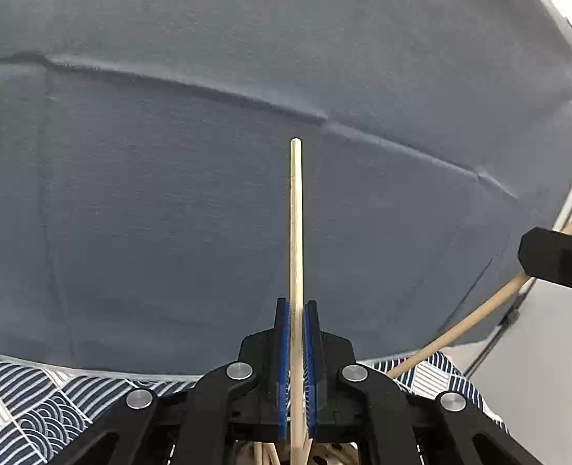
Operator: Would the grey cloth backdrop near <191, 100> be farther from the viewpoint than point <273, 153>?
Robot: No
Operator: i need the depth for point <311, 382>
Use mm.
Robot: I'd say 76mm.
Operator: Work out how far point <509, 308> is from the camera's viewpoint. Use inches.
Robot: 23.9in from the camera.
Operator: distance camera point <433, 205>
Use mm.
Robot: I'd estimate 320mm.
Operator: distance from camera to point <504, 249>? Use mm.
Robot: It's 436mm away.
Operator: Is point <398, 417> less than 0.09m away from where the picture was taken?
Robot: Yes
